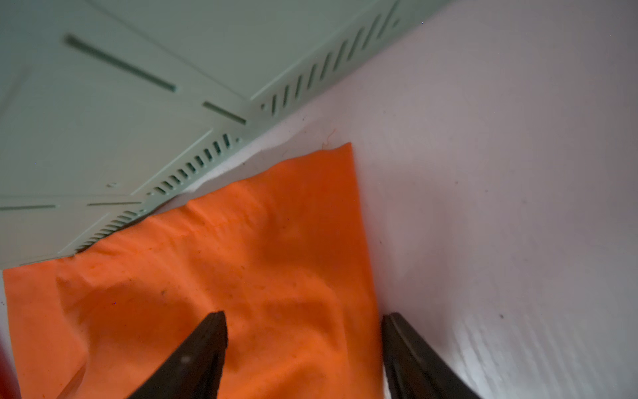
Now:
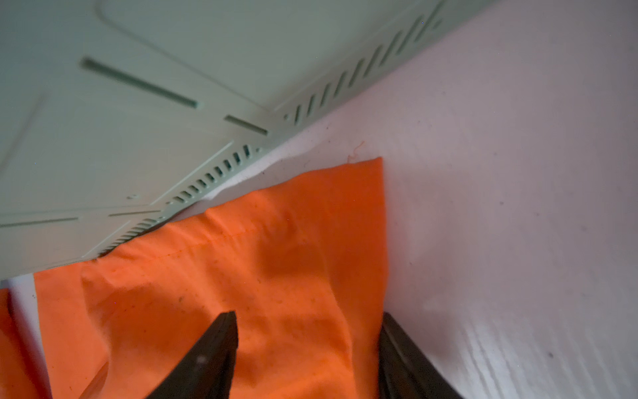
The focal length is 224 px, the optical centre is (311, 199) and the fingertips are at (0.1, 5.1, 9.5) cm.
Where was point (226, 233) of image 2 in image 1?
[209, 224]
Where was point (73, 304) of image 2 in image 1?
[48, 307]
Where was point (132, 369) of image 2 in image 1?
[112, 362]
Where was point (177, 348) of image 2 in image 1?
[159, 339]
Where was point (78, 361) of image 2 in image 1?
[52, 367]
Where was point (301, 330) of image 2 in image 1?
[282, 314]
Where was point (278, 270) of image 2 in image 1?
[261, 256]
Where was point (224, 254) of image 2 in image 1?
[206, 245]
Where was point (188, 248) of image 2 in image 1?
[170, 240]
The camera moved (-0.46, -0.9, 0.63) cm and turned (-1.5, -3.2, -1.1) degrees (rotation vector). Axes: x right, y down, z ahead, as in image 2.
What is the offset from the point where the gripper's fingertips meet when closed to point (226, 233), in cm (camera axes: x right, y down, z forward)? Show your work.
Same point in image 1: (209, 224)
Lens distortion: small
With the camera's turn undone = (209, 224) rotated by (1.5, 3.2, 1.1) degrees = (224, 216)
Shift in y = 216 - 233 = -17 px
Pixels from centre = 216 - 199 = 17 px
Depth = (focal length * move down - pixels from centre * move ahead) / shift = (224 * (-0.9) - 17 * 0.63) / (-17) = (-201.6 - 10.71) / (-17) = -212.31 / (-17) = 12.5 cm
Right of the camera = (x - centre x) * depth / focal length = (226 - 311) * 12.5 / 224 = -4.7 cm
Down from the camera = (y - centre y) * depth / focal length = (233 - 199) * 12.5 / 224 = 1.9 cm
From the fingertips = (right, down, depth) - fingertips = (-4.7, 1.9, 12.5) - (0.1, 5.1, 9.5) = (-4.8, -3.2, 3.0) cm
Is that point where the fingertips would close? no
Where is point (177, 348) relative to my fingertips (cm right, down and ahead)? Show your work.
Same point in image 1: (159, 339)
Lens distortion: small, but non-square pixels can throw off triangulation
Depth by eye ≈ 13.3 cm
Right of the camera ≈ -8.0 cm
Down from the camera ≈ 8.3 cm
From the fingertips = (right, down, depth) - fingertips = (-8.0, 8.3, 13.3) - (0.1, 5.1, 9.5) = (-8.1, 3.2, 3.8) cm
Is that point where the fingertips would close? no
